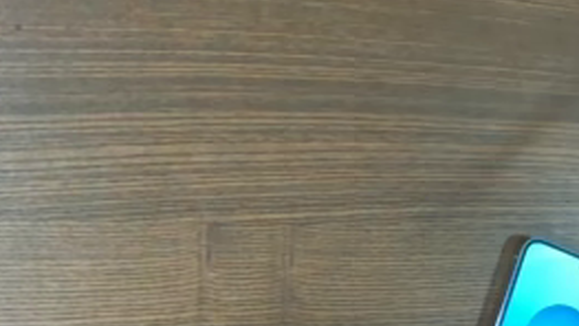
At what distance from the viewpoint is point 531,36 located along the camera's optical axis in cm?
35.0

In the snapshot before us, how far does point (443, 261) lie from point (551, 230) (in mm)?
61

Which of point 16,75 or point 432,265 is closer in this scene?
point 16,75

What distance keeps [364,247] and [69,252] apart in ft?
0.41

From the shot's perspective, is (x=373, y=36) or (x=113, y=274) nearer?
(x=113, y=274)

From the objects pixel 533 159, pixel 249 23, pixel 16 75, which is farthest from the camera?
pixel 533 159

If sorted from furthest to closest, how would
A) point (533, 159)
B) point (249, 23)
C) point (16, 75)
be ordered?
point (533, 159), point (249, 23), point (16, 75)

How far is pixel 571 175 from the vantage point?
1.147ft

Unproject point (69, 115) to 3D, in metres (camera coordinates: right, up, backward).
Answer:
(-0.087, 0.018, -0.299)

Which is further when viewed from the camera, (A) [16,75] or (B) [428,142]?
(B) [428,142]

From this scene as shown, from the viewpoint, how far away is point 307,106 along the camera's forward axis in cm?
32.1

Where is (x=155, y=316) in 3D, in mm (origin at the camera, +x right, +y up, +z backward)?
(-56, -64, -300)

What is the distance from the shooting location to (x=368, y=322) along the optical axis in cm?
32.0

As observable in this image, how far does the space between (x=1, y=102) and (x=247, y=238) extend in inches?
4.36

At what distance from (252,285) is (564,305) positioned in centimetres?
15.3

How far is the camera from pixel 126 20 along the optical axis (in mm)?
307

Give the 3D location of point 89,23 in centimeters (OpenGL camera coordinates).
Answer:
(-7.9, 5.5, -30.3)

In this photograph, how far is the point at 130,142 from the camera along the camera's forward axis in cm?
30.3

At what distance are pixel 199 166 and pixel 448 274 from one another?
0.412 ft

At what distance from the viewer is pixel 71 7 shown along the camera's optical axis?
0.30m

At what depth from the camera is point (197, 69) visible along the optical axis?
312 mm

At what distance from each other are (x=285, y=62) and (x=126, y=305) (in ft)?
0.41

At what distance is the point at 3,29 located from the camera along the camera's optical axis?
0.30 meters
